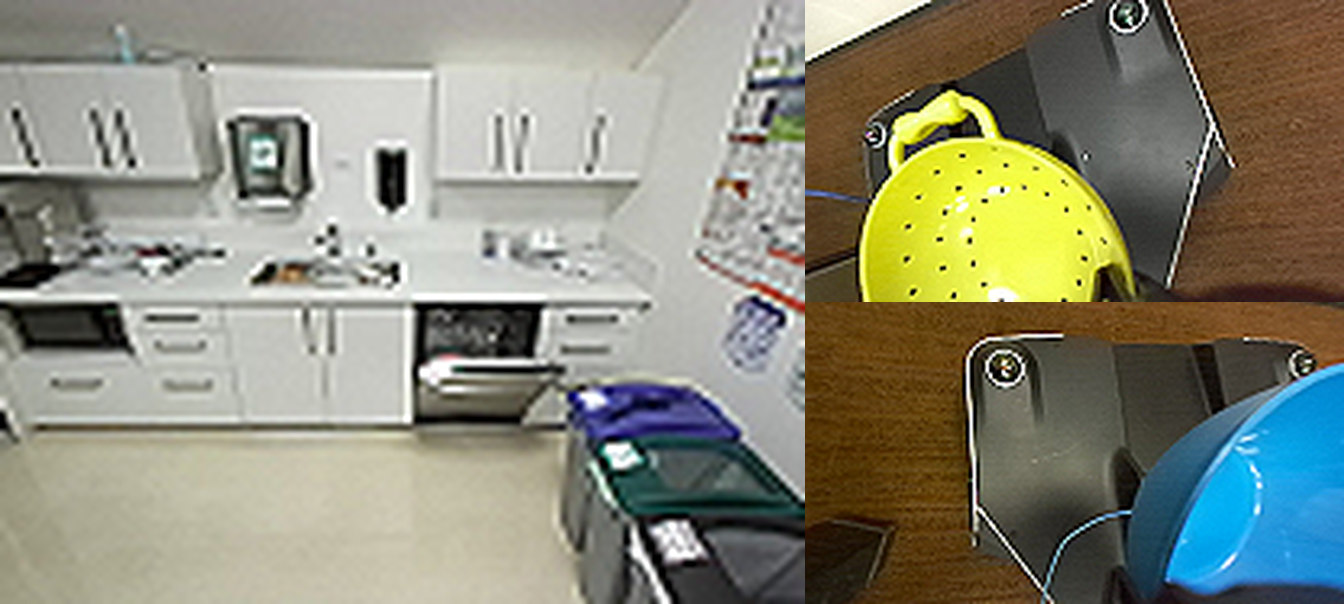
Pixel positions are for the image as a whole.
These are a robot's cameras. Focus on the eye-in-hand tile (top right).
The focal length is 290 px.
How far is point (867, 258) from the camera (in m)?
0.14
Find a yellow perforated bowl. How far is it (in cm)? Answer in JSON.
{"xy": [989, 232], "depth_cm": 15.7}
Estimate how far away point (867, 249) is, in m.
0.14
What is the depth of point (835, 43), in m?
0.89
